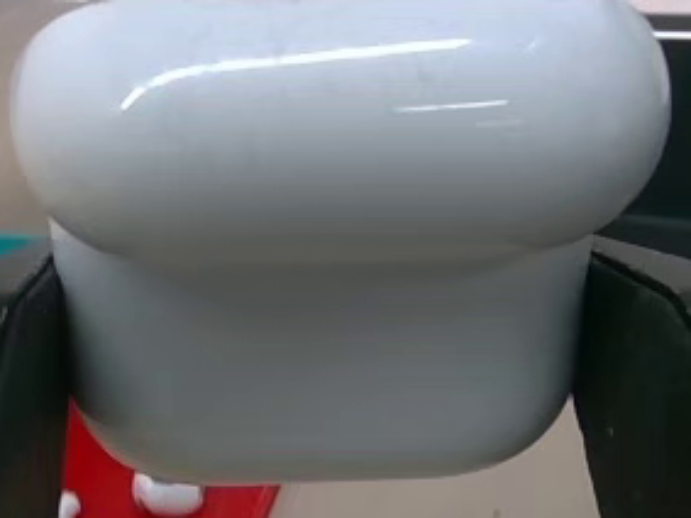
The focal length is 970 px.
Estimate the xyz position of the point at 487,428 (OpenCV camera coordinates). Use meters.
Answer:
(0.013, 0.016, 0.092)

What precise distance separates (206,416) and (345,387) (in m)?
0.01

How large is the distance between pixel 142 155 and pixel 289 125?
0.01 m

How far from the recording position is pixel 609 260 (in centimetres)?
9.1

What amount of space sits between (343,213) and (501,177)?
0.040 ft

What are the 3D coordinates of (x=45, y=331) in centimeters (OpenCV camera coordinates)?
(-2.7, 0.7, 8.4)

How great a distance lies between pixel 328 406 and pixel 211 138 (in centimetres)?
3.0

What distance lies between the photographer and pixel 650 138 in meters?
0.07

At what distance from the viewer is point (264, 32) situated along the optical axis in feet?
0.24

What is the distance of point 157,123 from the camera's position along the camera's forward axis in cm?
7.1

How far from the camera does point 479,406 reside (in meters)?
0.09

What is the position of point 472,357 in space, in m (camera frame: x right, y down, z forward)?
(0.011, 0.009, 0.089)

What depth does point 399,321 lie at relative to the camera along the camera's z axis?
8.7 cm

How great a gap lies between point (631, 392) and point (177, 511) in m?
0.17

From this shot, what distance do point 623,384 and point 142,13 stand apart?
52 millimetres

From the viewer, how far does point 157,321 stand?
84 mm

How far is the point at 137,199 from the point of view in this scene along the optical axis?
7.3 cm

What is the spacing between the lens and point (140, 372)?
0.09 m
